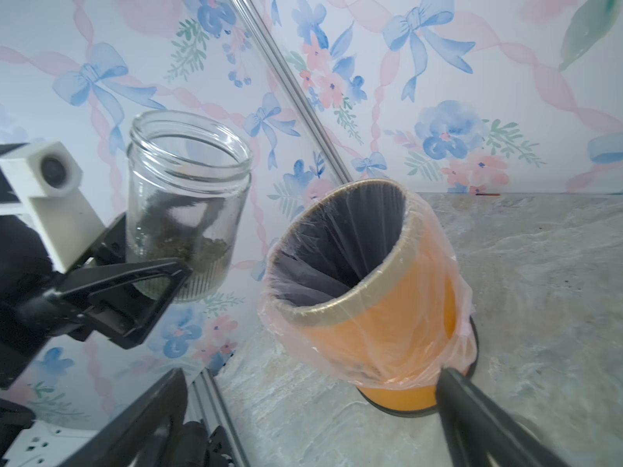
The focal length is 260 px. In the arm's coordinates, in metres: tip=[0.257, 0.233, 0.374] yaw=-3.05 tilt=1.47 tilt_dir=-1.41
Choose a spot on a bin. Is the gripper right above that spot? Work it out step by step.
Bin: pixel (385, 335)
Where the gripper would land: below the image
Error right in the image ≈ -0.019 m
Error up in the image ≈ 0.132 m
Image right, in the arm's axes = (cos(yaw), sin(yaw)) = (cos(-3.05), sin(-3.05)) = (-0.996, -0.091)
Image up, in the arm's axes = (-sin(yaw), cos(yaw)) = (0.091, -0.996)
Move = error right × image right + error up × image up = -0.019 × (-0.996, -0.091) + 0.132 × (0.091, -0.996) = (0.031, -0.130) m
Target = tip + move = (0.257, 0.233) + (0.031, -0.130) = (0.288, 0.103) m
Distance to move = √(0.031² + (-0.130)²) = 0.134 m
Lined up (within 0.02 m)? 0.134 ≥ 0.02, so no
